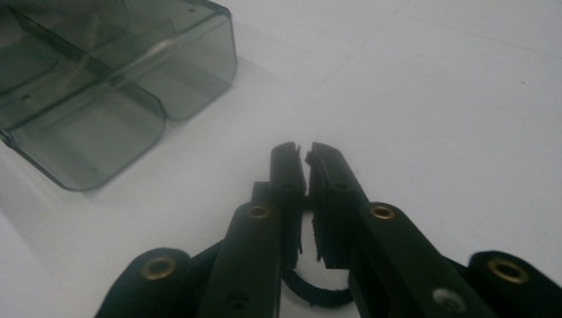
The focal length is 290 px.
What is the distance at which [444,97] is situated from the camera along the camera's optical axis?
7.31 inches

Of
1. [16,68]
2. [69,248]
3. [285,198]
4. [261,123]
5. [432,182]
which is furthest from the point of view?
[16,68]

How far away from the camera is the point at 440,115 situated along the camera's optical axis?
175 millimetres

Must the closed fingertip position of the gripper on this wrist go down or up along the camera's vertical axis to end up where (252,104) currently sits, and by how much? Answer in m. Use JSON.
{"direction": "up", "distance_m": 0.041}

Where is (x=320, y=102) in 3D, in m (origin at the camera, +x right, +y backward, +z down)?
(0.025, -0.182, -0.035)

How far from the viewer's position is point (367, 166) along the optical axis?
152mm

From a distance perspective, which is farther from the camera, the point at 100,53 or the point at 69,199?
the point at 100,53

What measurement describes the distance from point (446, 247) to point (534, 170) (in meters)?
0.074

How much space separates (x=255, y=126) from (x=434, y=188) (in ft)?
0.331

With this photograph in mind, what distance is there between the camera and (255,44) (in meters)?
0.222

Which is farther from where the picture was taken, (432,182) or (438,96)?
(438,96)

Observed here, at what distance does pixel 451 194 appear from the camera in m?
0.142

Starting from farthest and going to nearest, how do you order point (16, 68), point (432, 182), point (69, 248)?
point (16, 68) → point (432, 182) → point (69, 248)

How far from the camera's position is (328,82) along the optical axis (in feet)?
0.636

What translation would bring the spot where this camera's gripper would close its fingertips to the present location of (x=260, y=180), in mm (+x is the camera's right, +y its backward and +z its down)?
(-19, -34, 5)

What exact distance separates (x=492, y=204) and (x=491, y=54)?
0.137 m

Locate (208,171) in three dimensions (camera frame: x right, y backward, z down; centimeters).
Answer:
(-3.7, -14.9, 0.7)

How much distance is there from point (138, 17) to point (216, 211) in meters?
0.183

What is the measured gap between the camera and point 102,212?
13.5cm

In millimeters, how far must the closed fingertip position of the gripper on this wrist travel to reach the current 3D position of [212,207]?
50

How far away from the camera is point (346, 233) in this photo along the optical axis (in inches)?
2.88

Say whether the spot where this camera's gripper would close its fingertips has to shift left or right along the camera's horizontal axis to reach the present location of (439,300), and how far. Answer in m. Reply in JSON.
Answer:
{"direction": "right", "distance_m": 0.017}

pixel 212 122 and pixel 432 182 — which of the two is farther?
pixel 212 122

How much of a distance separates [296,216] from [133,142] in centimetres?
12.3

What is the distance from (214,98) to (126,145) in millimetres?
58

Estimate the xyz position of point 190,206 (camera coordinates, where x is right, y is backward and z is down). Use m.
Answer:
(-0.043, -0.137, 0.023)

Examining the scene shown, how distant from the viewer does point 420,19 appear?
0.809 feet
